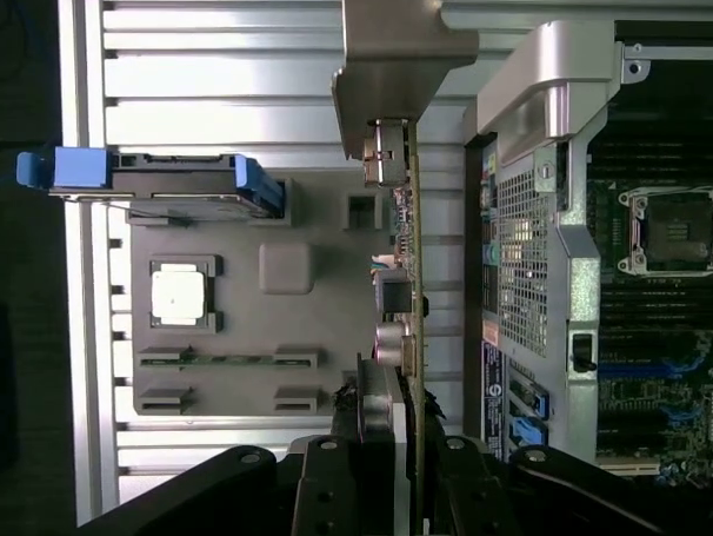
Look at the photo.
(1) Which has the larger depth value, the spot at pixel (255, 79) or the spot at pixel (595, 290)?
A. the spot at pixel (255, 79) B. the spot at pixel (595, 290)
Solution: A.
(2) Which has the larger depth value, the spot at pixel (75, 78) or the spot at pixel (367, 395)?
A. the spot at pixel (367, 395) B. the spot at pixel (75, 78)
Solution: B.
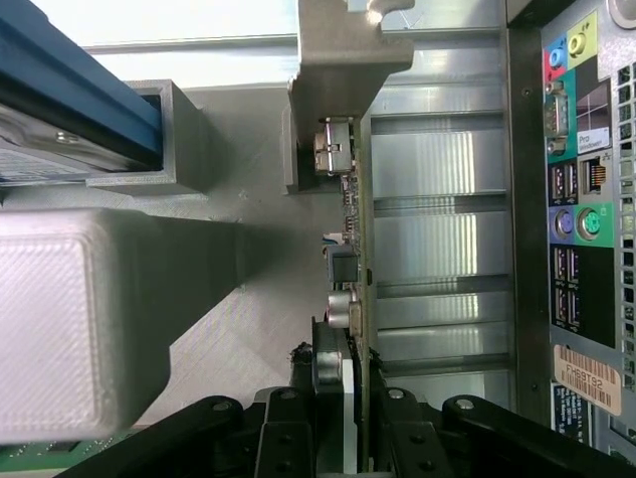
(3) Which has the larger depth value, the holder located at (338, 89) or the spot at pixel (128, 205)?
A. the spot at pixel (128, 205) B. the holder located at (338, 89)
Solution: A.
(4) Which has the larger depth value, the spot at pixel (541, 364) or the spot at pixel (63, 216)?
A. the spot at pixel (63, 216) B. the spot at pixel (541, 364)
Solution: B.
